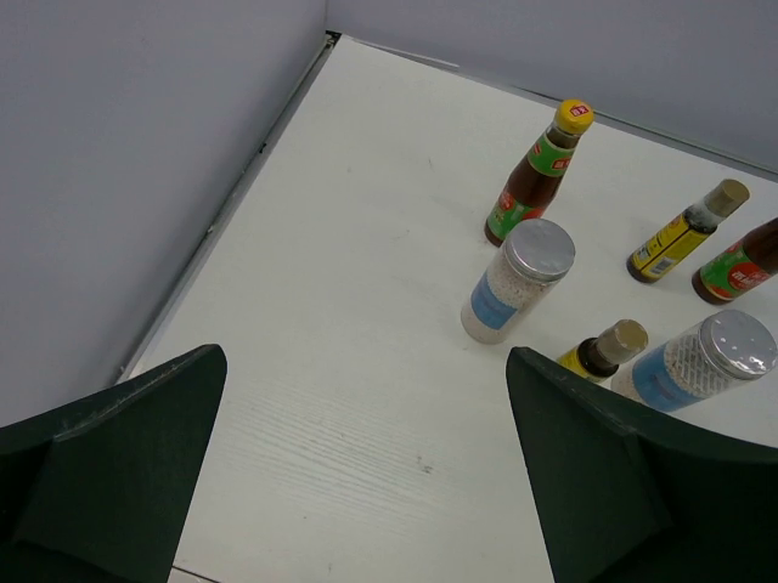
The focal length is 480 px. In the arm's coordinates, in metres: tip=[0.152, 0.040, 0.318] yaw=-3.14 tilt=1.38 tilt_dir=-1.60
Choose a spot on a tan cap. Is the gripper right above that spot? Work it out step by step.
Tan cap: at (625, 339)
Where the gripper would land: (331, 482)
Error right in the picture ≈ 0.208 m
Error up in the picture ≈ 0.086 m
Picture right, in the arm's axes = (cos(yaw), sin(yaw)) = (cos(-3.14), sin(-3.14)) = (-1.000, -0.002)
Picture up, in the arm's axes = (-sin(yaw), cos(yaw)) = (0.002, -1.000)
Move = error right · picture right + error up · picture up = 0.208 · (-1.000, -0.002) + 0.086 · (0.002, -1.000) = (-0.208, -0.086) m
Target = tip + move = (0.152, 0.040) + (-0.208, -0.086) = (-0.056, -0.046) m
Length of the move = √((-0.208)² + (-0.086)²) = 0.225 m
Lined up (within 0.02 m)? 0.225 ≥ 0.02, so no
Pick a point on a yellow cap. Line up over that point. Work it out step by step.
Yellow cap: at (574, 118)
Where the gripper would land: (331, 482)
Error right in the picture ≈ 0.182 m
Error up in the picture ≈ 0.269 m
Picture right, in the arm's axes = (cos(yaw), sin(yaw)) = (cos(-3.14), sin(-3.14)) = (-1.000, -0.002)
Picture up, in the arm's axes = (-sin(yaw), cos(yaw)) = (0.002, -1.000)
Move = error right · picture right + error up · picture up = 0.182 · (-1.000, -0.002) + 0.269 · (0.002, -1.000) = (-0.181, -0.269) m
Target = tip + move = (0.152, 0.040) + (-0.181, -0.269) = (-0.029, -0.229) m
Length of the move = √((-0.181)² + (-0.269)²) = 0.324 m
Lined up before the move (within 0.02 m)? 0.324 ≥ 0.02, so no
